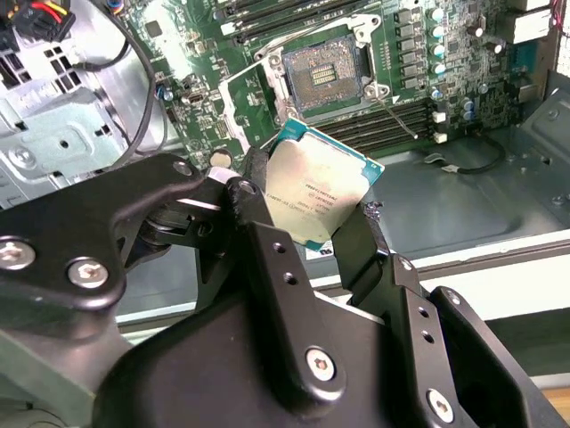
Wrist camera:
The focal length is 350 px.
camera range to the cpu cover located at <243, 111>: 32 cm
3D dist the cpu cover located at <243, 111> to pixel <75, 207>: 26 cm
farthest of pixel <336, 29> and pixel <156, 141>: pixel <156, 141>
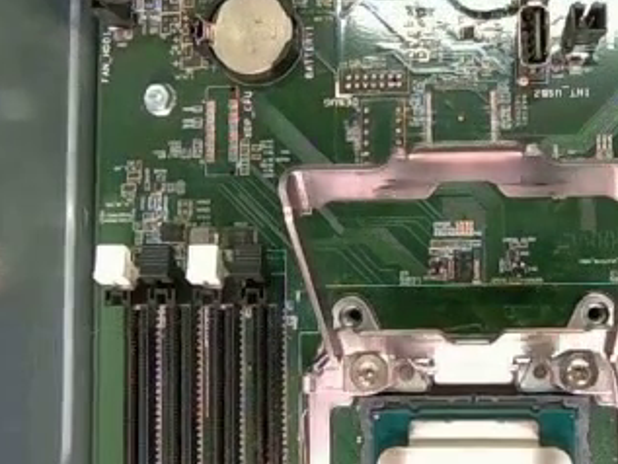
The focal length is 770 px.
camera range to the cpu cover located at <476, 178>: 17 cm
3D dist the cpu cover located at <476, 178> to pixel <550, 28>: 4 cm
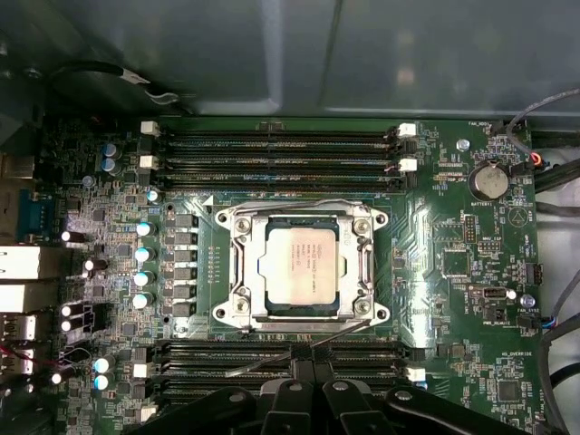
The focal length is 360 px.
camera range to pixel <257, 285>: 20 cm
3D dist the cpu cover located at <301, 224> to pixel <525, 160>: 14 cm
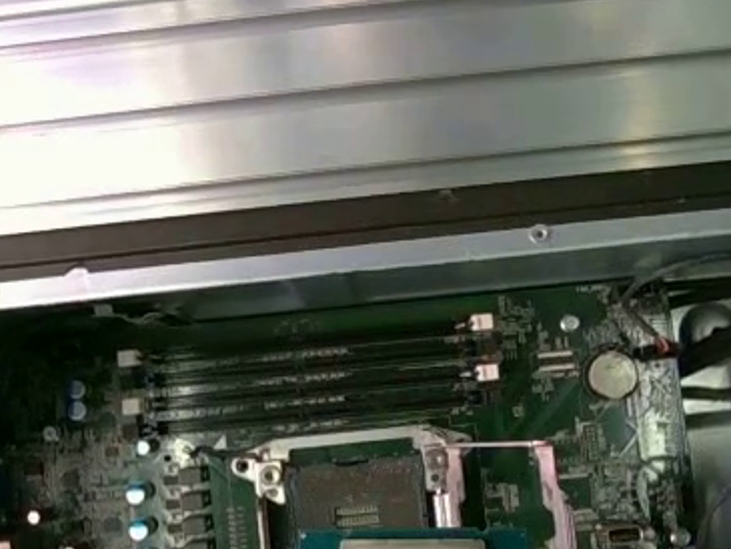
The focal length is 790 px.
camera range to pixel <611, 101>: 37 cm
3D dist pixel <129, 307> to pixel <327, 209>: 14 cm
